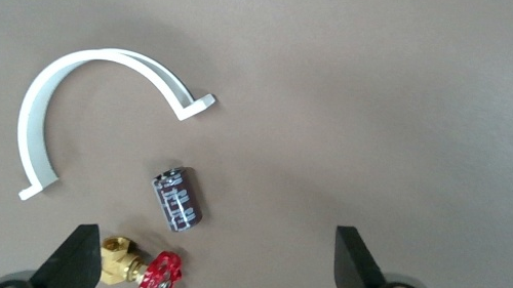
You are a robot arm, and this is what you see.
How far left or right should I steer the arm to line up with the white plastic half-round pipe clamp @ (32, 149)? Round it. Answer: Left: 18cm
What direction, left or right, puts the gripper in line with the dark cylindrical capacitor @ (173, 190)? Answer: Left
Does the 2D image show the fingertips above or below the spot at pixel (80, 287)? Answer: Above
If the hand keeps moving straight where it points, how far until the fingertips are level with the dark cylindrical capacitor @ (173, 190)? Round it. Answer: 16cm
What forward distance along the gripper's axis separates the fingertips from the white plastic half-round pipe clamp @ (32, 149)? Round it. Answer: 19cm
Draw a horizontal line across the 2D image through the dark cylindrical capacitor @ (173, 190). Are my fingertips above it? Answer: No
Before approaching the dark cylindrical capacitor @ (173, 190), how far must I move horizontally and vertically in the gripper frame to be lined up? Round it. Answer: Left: 5cm and down: 3cm
